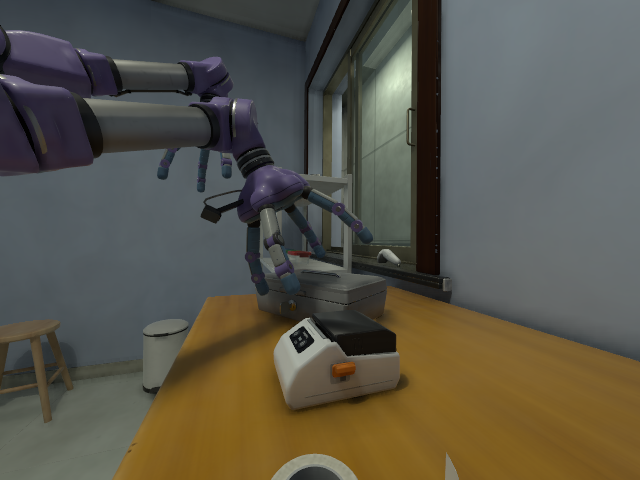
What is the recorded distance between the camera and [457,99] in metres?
0.636

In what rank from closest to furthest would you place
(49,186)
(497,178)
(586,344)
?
(586,344) → (497,178) → (49,186)

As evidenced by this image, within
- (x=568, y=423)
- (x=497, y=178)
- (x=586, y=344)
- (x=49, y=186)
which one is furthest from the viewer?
(x=49, y=186)

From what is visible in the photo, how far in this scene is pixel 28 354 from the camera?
153.5 cm

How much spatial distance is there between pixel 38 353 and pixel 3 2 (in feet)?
6.851

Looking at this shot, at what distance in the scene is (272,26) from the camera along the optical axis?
1.945 metres

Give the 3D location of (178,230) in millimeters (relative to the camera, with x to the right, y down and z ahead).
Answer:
(-1028, -69, 1795)

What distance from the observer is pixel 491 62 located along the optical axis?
1.808ft

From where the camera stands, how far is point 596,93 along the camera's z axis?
1.276 ft

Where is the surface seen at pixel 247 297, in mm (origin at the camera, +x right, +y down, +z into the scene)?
(-201, 160, 686)

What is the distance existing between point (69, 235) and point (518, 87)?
2317 mm

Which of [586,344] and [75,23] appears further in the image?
[75,23]

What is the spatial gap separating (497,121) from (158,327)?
73.31 inches

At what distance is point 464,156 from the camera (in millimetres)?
615

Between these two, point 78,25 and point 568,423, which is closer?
point 568,423

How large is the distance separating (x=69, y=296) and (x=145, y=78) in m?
1.795

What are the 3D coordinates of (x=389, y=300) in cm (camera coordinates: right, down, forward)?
(18.6, 16.2, 66.2)

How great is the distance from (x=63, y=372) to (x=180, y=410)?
6.434ft

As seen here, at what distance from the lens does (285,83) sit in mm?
2041

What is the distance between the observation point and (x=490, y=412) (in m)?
0.231

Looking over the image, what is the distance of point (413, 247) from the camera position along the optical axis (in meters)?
0.981

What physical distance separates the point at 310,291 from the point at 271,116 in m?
1.934

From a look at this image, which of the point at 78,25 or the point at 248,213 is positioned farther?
the point at 78,25
